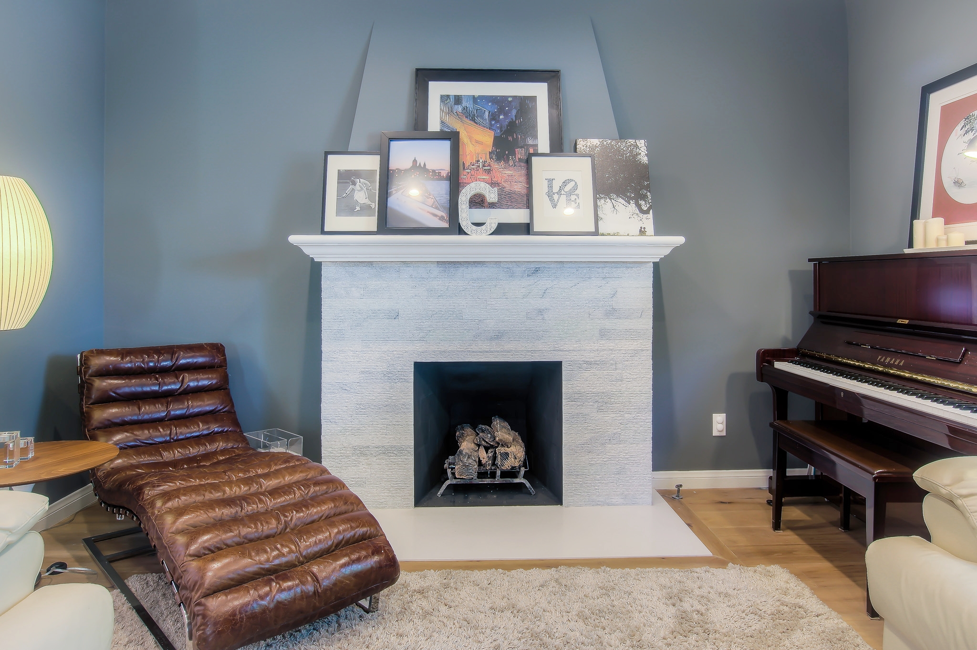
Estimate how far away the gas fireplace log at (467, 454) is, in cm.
261.3
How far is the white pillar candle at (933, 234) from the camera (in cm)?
212.3
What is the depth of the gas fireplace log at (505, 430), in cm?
270.8
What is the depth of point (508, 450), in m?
2.627
